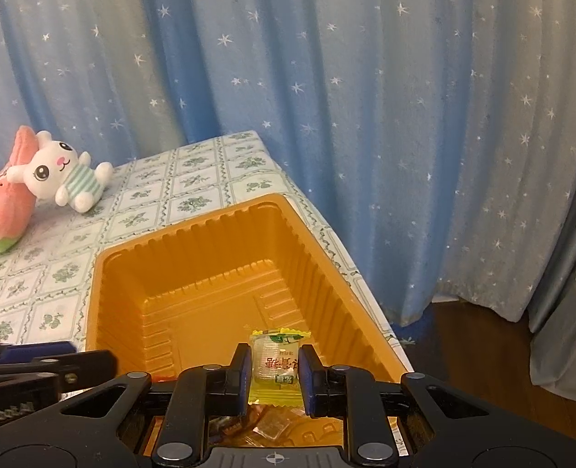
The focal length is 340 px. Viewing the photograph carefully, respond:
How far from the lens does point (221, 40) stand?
66.6cm

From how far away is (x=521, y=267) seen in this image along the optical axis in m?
0.973

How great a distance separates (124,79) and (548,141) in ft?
3.564

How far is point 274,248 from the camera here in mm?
379

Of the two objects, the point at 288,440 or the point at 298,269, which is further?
the point at 298,269

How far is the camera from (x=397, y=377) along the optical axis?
187 millimetres

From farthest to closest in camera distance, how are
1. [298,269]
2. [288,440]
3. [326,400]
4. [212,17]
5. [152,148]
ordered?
[152,148], [212,17], [298,269], [288,440], [326,400]

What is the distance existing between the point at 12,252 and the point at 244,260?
1.596 ft

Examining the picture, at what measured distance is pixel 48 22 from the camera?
1.869 ft

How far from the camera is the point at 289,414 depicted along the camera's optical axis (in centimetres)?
23.1

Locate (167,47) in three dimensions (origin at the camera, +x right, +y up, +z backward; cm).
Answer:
(-26.7, 43.6, -66.9)

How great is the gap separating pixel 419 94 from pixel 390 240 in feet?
1.420

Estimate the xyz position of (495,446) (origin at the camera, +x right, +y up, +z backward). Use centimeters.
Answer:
(4.2, -4.0, -4.9)

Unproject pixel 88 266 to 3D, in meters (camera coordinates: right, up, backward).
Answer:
(-0.276, -0.039, -0.419)

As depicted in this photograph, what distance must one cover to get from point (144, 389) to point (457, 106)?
34.93 inches

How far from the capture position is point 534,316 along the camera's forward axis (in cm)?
100.1

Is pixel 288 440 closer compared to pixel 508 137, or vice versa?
pixel 288 440

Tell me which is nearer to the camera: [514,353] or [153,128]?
[153,128]

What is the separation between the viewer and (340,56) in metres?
0.689

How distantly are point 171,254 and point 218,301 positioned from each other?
72 mm

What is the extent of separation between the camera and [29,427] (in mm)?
48

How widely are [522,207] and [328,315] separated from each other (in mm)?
941

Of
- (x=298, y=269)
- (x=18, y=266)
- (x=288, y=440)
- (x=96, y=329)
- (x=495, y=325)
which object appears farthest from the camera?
(x=495, y=325)
